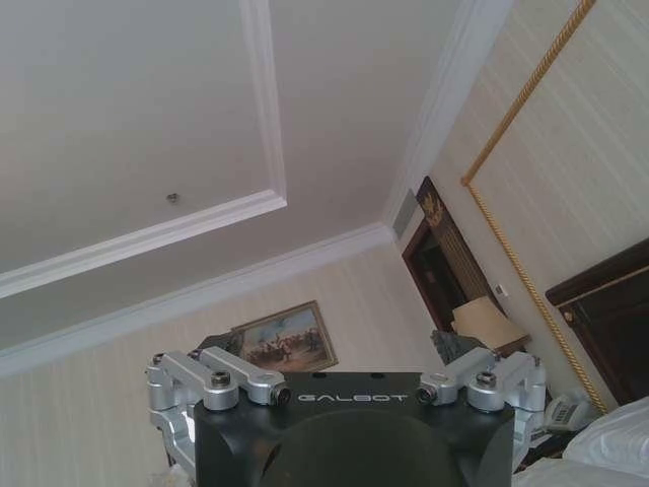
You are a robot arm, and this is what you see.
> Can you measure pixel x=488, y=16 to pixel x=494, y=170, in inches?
29.9
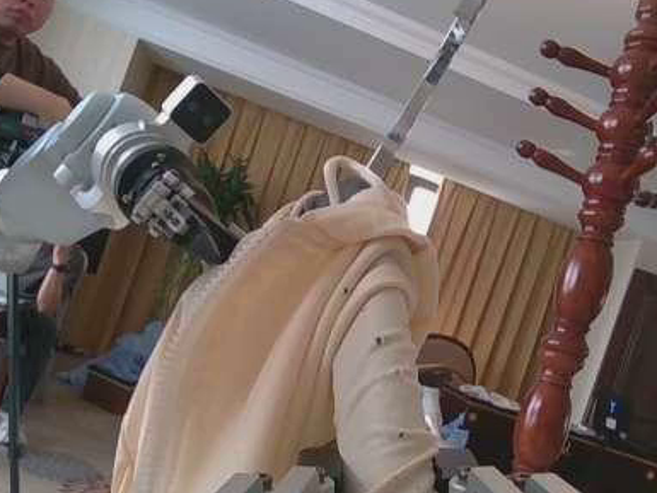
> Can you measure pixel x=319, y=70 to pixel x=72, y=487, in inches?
121.2
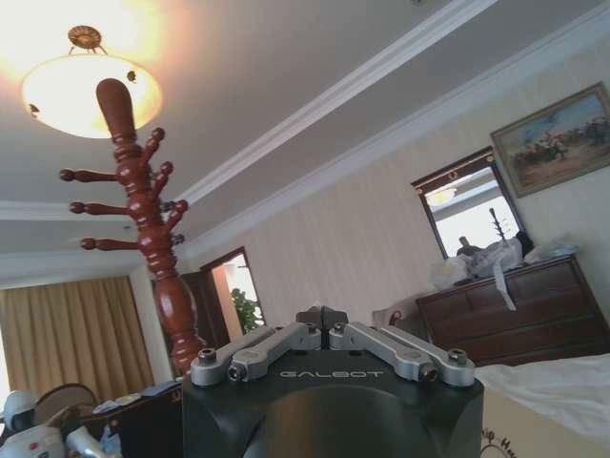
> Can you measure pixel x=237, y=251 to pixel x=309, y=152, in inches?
76.5
